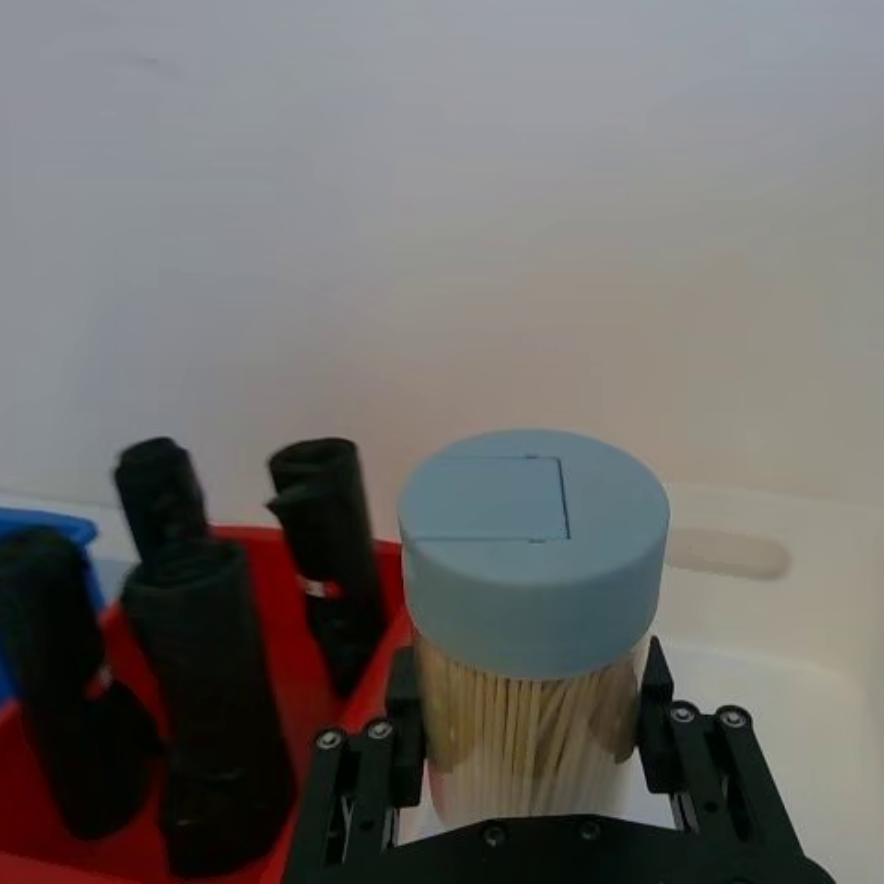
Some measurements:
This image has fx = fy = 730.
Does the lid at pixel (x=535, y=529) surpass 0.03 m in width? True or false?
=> true
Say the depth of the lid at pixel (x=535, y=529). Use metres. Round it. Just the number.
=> 0.11
